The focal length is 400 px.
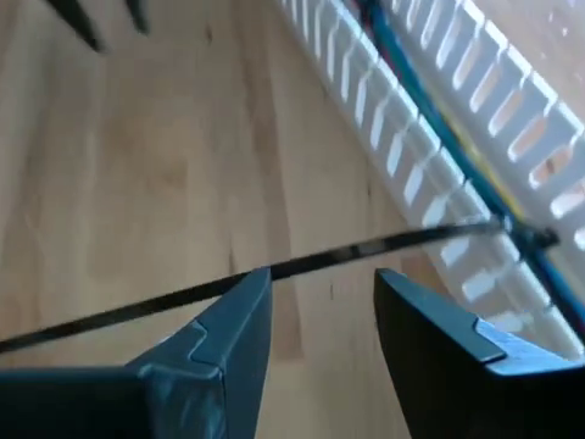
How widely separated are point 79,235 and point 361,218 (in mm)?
123

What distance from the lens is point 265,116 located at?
0.194 meters

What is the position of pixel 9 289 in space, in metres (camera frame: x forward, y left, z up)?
(0.163, 0.119, -0.029)

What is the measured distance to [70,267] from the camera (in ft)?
0.544

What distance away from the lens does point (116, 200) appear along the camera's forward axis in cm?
17.8

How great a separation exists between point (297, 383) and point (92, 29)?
203 millimetres

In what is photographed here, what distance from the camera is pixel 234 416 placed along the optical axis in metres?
0.062

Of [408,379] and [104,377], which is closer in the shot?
[104,377]

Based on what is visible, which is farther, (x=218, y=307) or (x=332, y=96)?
(x=332, y=96)

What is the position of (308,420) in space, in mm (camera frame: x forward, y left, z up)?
(140, -6, -72)

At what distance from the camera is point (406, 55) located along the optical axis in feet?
0.671

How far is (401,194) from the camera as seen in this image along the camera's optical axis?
0.164 meters

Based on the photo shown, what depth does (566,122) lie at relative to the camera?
0.136 metres

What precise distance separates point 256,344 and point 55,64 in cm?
21.3

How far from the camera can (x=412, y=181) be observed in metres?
0.152

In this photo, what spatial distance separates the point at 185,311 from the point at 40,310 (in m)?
0.060

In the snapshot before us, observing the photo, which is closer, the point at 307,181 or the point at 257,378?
the point at 257,378

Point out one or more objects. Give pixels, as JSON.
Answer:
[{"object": "ziptie", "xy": [308, 262]}, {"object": "white duct", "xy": [534, 134]}]
